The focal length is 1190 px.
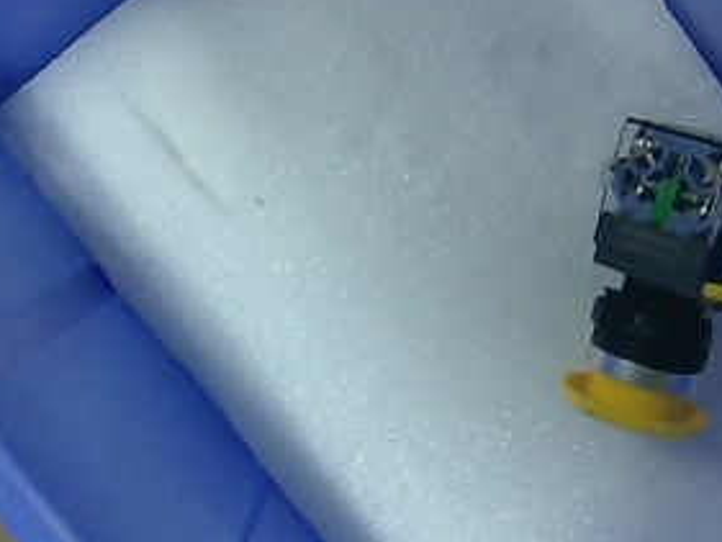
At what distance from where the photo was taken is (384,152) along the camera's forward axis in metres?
0.335

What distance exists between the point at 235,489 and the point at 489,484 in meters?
0.074

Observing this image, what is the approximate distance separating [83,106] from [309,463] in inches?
4.83

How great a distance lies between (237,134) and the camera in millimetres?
337

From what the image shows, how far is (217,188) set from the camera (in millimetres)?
340

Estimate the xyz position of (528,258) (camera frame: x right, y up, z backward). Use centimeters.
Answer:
(4.7, 0.4, -33.7)

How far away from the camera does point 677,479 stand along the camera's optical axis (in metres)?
0.345

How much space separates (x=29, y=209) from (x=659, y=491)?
19.6cm

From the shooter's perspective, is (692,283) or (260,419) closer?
(692,283)

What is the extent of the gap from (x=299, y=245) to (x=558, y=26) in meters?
0.093

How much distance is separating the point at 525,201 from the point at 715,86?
0.059 meters

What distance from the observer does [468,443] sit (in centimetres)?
34.6

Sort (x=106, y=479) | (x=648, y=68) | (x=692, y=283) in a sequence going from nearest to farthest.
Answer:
(x=106, y=479)
(x=692, y=283)
(x=648, y=68)

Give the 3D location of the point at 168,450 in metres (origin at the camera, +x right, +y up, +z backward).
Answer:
(-0.051, -0.048, -0.312)

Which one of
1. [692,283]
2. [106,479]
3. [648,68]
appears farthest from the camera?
[648,68]

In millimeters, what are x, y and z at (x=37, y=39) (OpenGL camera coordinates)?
(-90, 64, -328)

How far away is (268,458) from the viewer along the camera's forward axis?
350mm

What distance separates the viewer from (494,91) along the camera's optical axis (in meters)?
0.331

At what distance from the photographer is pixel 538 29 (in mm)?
327

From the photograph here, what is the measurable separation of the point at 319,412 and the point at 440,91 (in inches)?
3.87

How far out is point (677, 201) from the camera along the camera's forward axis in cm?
30.0

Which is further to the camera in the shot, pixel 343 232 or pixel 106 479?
pixel 343 232
